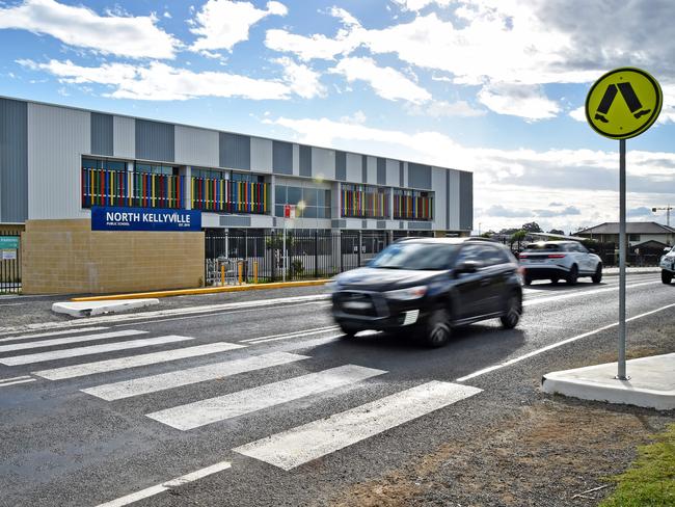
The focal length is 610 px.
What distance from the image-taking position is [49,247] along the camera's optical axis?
19844 mm

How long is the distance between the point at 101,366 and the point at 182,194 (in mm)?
32464

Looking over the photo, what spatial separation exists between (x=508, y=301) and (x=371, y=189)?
42.6 metres

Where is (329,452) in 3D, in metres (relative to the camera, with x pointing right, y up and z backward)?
(-0.06, -1.55, -4.77)

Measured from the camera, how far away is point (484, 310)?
10.4 meters

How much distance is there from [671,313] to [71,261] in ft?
55.3

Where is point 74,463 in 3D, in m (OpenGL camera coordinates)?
(-1.95, -1.55, -4.54)

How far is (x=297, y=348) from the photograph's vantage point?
919 centimetres

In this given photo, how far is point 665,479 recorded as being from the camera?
4.00 meters

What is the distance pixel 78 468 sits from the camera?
446cm

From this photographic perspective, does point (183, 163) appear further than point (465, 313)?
Yes

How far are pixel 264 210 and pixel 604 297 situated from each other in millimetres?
30284

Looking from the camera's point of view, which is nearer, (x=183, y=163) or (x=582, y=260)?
(x=582, y=260)

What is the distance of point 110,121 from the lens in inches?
1389

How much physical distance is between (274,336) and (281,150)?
3585 centimetres

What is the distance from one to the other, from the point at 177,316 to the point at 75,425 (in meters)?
8.32

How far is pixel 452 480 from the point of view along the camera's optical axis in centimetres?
421

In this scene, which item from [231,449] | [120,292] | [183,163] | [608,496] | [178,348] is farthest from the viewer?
[183,163]

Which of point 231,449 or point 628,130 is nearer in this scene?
point 231,449

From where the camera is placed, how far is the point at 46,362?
26.8ft

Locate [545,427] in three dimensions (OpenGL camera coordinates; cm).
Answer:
(181, -152, -535)

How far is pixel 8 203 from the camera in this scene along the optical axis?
31469 mm

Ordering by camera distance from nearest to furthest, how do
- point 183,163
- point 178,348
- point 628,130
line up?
point 628,130 → point 178,348 → point 183,163
